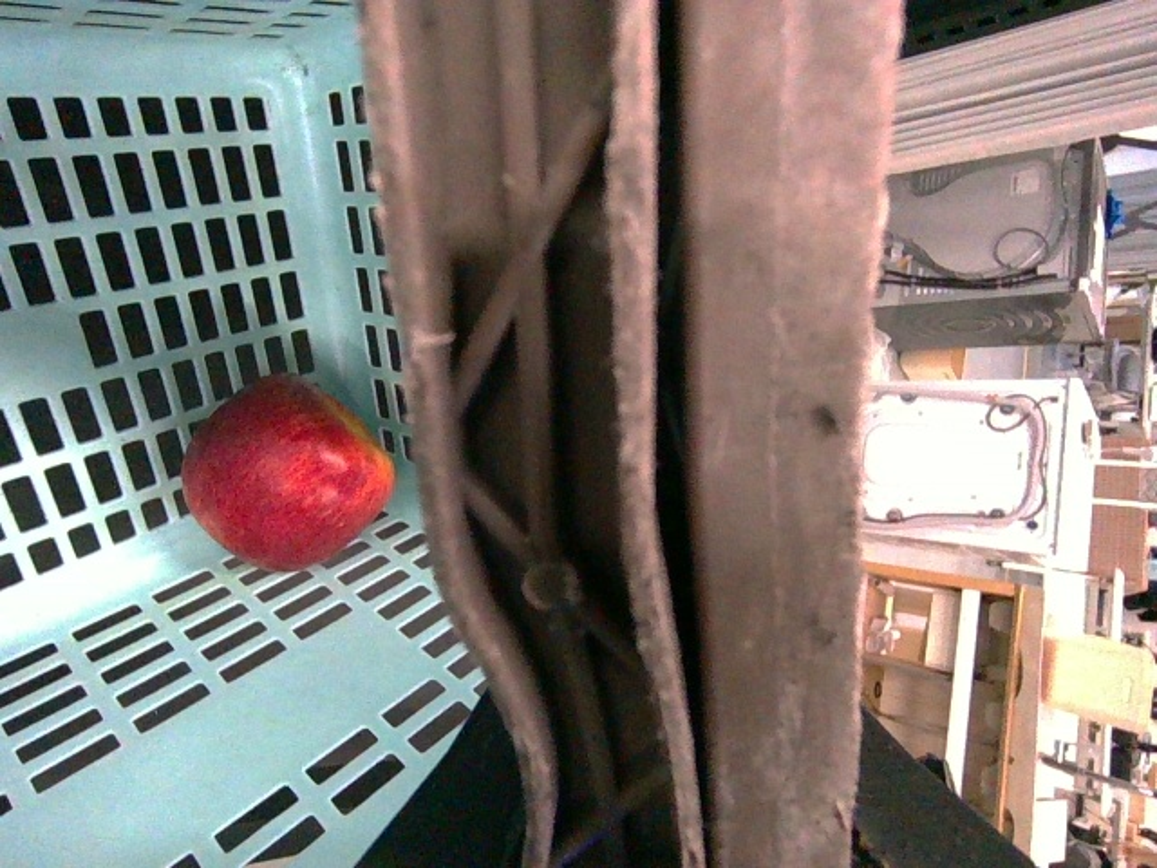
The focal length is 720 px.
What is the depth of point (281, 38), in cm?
27.2
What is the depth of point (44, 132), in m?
0.24
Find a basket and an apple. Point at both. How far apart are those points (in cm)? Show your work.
Basket: pixel (206, 709), depth ≈ 24.5 cm
Apple: pixel (286, 478), depth ≈ 25.5 cm
Offset across the image ≈ 8.2 cm
Depth offset = 25.5 - 24.5 = 1.0 cm
Straight-line distance = √(offset across the image² + depth offset²) = √(8.2² + 1.0²) = 8.3 cm
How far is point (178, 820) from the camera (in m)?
0.21
